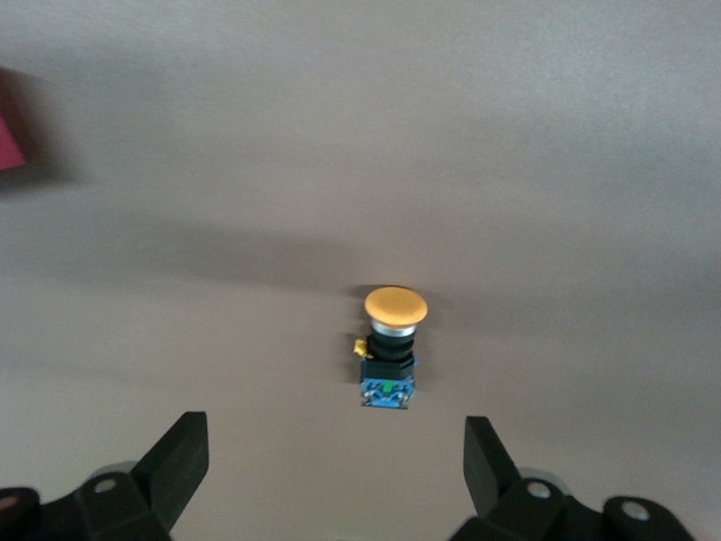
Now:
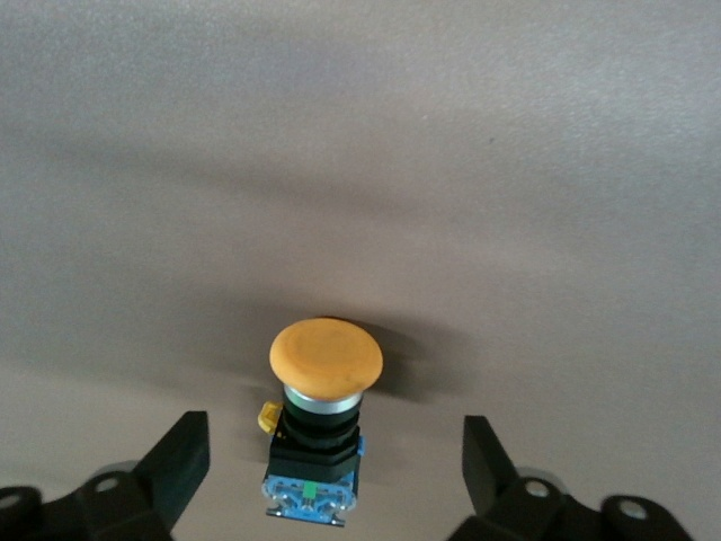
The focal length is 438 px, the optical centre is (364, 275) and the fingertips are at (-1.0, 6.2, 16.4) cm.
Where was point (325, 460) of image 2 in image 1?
[397, 366]
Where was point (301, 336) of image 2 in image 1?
[382, 295]
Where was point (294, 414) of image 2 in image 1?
[378, 338]
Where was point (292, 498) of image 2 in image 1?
[377, 393]
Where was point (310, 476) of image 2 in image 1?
[388, 376]
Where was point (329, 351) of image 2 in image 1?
[398, 301]
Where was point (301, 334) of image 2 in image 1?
[382, 293]
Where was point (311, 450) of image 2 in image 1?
[388, 360]
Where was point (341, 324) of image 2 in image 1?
[404, 289]
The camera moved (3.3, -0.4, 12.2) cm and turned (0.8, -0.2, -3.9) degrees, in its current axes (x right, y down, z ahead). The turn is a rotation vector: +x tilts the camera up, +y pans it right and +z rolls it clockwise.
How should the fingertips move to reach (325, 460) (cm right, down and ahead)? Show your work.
Same point in image 1: (397, 366)
Lens distortion: small
Corrected for the turn = (397, 366) rotated by (-0.8, 0.2, 3.9) degrees = (392, 375)
Disparity in y = 375 - 460 = -85 px
Pixels from centre = 375 - 275 = 100 px
Depth = (focal length × move down - pixels from centre × move ahead) / disparity = (438 × (-0.4) - 100 × 12.2) / (-85) = (-175.2 - 1220) / (-85) = -1395.2 / (-85) = 16.4 cm
Right of the camera = (x - centre x) × depth / focal length = (325 - 364) × 16.4 / 438 = -1.5 cm
Down from the camera = (y - centre y) × depth / focal length = (460 - 275) × 16.4 / 438 = 6.9 cm
From the fingertips = (right, down, depth) - fingertips = (-1.5, 6.9, 16.4) - (-1.0, 6.2, 16.4) = (-0.5, 0.7, 0.0) cm
Between the fingers? yes
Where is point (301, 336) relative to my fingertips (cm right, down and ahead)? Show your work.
Same point in image 1: (382, 295)
Lens distortion: small
Corrected for the turn = (382, 295) rotated by (-0.8, 0.2, 3.9) degrees = (382, 302)
Disparity in x = 382 - 301 = 81 px
Pixels from centre = 382 - 364 = 18 px
Depth = (focal length × move right - pixels from centre × move ahead) / disparity = (438 × 3.3 - 18 × 12.2) / 81 = (1445.4 - 219.6) / 81 = 1225.8 / 81 = 15.1 cm
Right of the camera = (x - centre x) × depth / focal length = (301 - 364) × 15.1 / 438 = -2.2 cm
Down from the camera = (y - centre y) × depth / focal length = (336 - 275) × 15.1 / 438 = 2.1 cm
From the fingertips = (right, down, depth) - fingertips = (-2.2, 2.1, 15.1) - (-1.0, 6.2, 16.4) = (-1.2, -4.1, -1.3) cm
Between the fingers? no
